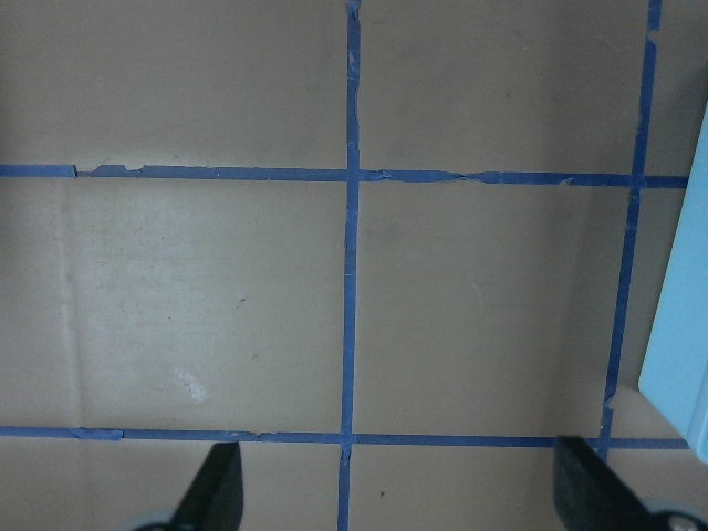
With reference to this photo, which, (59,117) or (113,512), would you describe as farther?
(113,512)

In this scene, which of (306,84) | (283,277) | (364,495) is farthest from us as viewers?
(364,495)

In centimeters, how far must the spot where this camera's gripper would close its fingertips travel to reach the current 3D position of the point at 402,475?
35.4

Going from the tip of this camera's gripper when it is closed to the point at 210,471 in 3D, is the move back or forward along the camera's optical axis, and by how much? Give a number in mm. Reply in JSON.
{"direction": "back", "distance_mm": 33}

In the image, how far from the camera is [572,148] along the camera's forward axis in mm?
424

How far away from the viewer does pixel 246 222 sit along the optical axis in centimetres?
43.8

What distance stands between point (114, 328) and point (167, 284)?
0.064m

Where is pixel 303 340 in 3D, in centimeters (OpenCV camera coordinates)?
(-4.7, 6.6, 45.8)

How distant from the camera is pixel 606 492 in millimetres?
114

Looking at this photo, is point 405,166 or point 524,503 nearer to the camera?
point 405,166

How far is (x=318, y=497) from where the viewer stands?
0.489 m

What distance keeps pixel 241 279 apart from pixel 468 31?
0.904 feet

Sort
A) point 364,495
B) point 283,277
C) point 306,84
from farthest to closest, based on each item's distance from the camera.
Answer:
1. point 364,495
2. point 283,277
3. point 306,84

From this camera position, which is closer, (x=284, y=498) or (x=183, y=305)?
(x=183, y=305)

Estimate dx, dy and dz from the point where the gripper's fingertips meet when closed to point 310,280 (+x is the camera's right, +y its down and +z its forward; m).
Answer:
(-0.052, -0.045, 0.287)

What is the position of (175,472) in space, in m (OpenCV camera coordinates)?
(-0.171, 0.196, 0.485)

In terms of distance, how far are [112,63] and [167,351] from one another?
246 millimetres

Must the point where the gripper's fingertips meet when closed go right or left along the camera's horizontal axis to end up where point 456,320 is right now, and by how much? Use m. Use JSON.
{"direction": "right", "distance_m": 0.076}

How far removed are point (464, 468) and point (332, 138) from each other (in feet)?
1.061

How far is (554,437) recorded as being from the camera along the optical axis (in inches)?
18.69

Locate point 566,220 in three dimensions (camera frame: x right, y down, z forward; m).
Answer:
(0.178, -0.038, 0.436)

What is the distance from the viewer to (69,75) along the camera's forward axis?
0.415 meters

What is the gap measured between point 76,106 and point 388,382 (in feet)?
1.156

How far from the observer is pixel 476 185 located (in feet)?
1.412

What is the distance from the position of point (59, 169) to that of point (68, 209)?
0.110ft

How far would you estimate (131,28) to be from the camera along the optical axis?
0.408 m

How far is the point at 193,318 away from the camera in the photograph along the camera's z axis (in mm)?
455
